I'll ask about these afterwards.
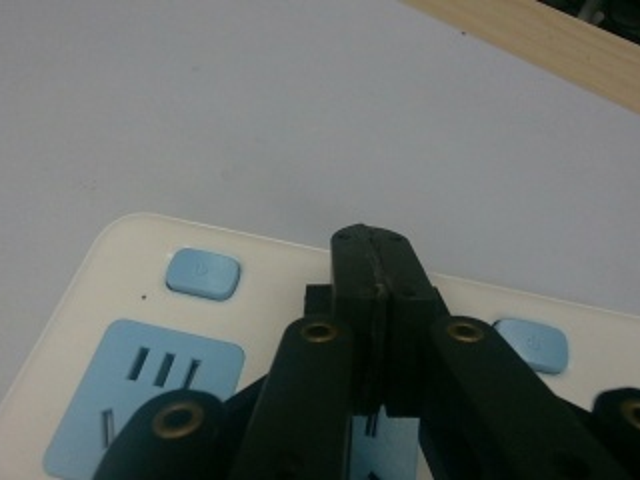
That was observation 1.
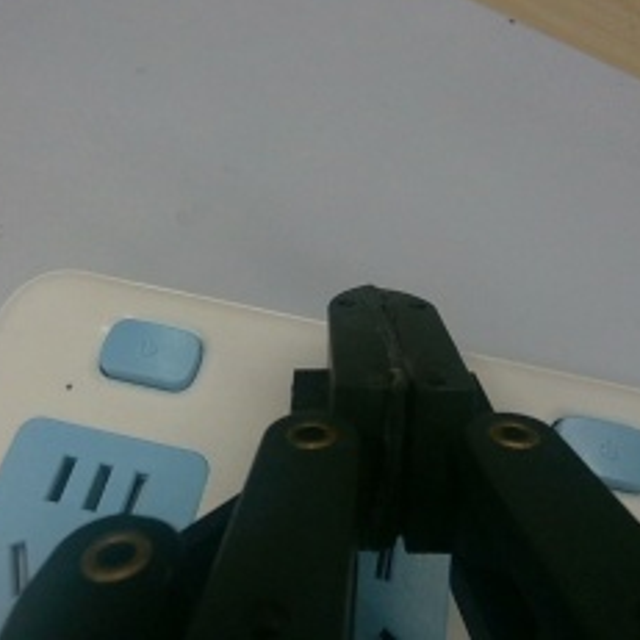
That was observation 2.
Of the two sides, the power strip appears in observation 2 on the left.
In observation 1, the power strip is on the left.
